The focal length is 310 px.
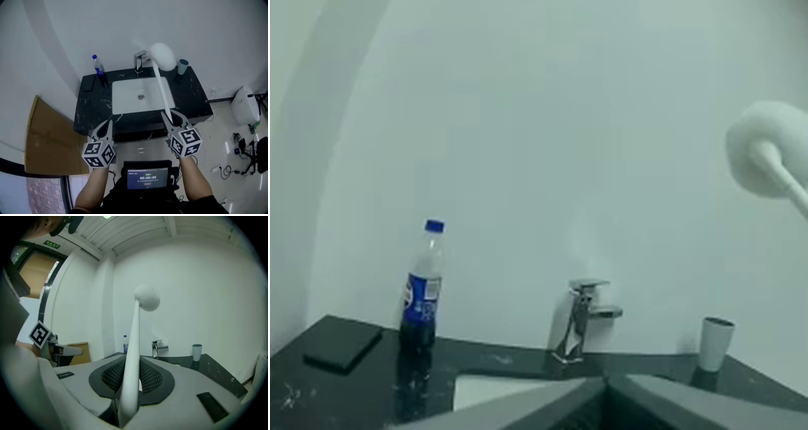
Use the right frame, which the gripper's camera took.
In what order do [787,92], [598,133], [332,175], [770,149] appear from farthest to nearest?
[787,92], [598,133], [332,175], [770,149]

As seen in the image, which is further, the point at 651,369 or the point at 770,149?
the point at 651,369

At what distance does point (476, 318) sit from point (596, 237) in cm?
36.5

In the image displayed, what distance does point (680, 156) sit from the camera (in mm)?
833

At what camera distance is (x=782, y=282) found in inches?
36.62

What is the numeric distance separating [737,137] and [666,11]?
2.568 feet

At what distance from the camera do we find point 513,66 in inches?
28.84

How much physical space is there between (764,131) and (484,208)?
23.67 inches

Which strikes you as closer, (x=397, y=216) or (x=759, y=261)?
(x=397, y=216)

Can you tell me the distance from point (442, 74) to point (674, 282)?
2.735 ft

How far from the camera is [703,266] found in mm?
854

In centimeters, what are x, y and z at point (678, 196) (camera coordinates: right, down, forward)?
(40.5, -5.7, 83.4)

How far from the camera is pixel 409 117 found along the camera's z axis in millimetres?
686

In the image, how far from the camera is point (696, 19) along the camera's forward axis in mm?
835

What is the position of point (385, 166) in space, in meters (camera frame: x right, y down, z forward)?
(-0.345, -0.108, 0.679)

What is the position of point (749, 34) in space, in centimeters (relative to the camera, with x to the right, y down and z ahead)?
(75.8, -71.0, 88.7)

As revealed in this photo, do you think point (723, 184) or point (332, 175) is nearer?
point (332, 175)

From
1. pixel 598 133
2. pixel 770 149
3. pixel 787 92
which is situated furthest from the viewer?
pixel 787 92

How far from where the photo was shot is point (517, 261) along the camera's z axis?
756mm

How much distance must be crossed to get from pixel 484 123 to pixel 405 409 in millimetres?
596

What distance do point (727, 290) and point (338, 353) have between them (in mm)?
1063

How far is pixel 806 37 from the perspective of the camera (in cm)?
96.7

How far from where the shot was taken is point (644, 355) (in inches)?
31.76
